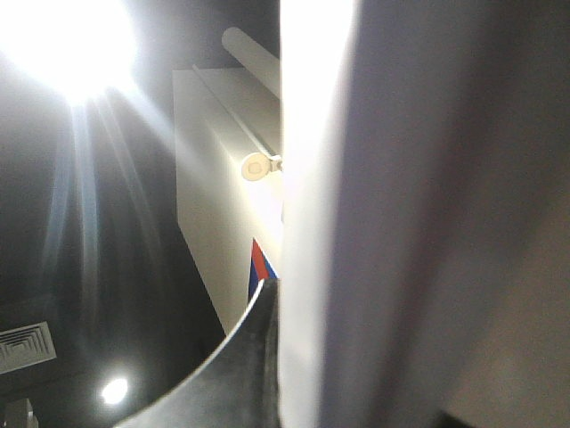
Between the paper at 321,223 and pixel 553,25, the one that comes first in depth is the paper at 321,223.
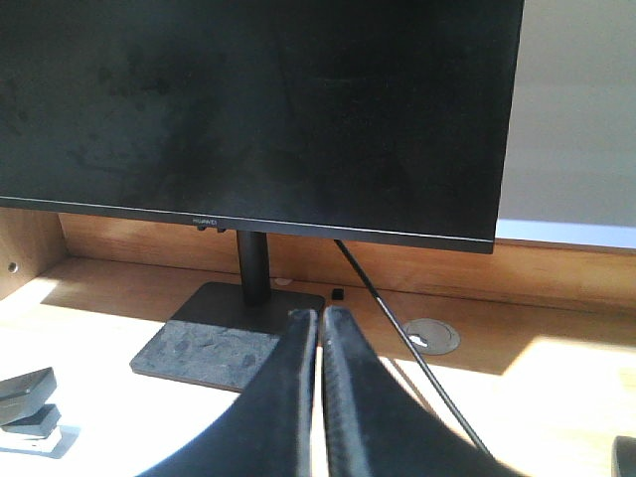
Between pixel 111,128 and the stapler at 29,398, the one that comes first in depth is the stapler at 29,398.
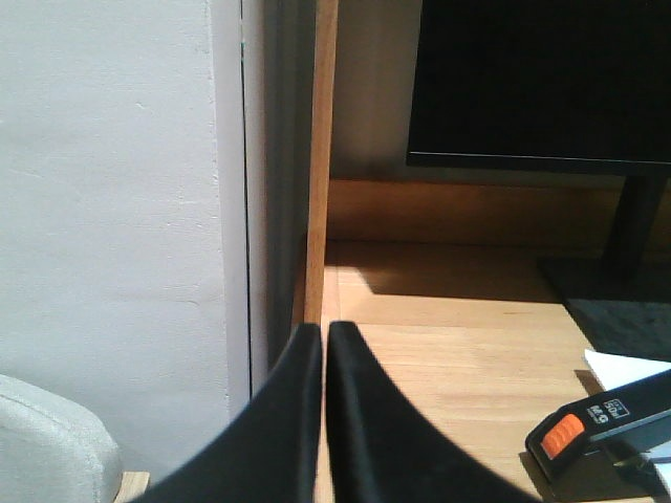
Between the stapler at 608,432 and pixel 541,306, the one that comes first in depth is the stapler at 608,432.
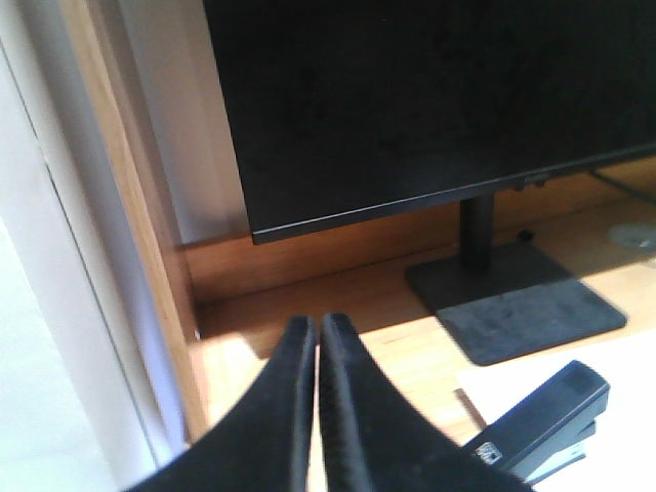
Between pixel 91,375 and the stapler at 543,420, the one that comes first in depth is the stapler at 543,420.
